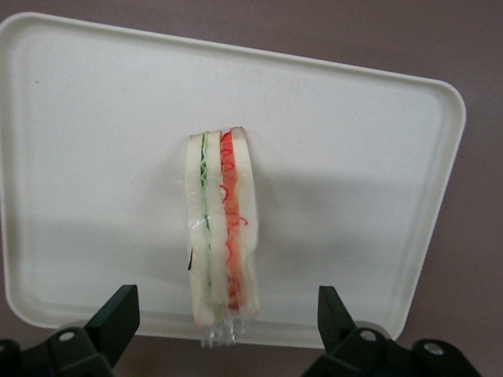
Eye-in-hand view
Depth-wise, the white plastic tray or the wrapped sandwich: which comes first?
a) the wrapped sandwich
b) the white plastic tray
a
